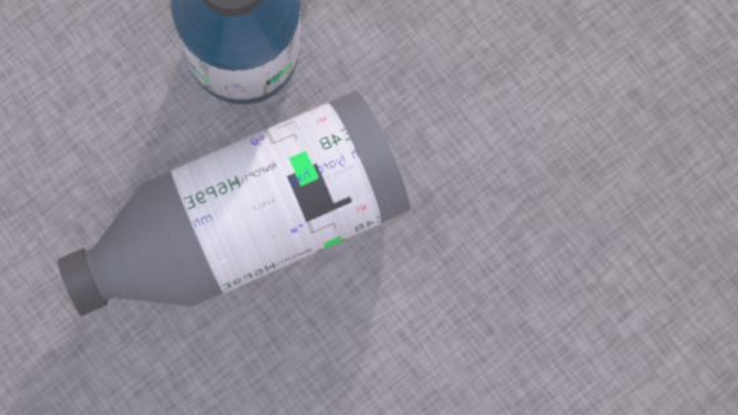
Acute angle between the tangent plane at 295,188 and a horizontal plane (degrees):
6
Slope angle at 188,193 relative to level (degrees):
27
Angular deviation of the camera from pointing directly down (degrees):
7
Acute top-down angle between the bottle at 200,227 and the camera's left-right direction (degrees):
24
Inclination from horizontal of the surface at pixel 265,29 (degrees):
59
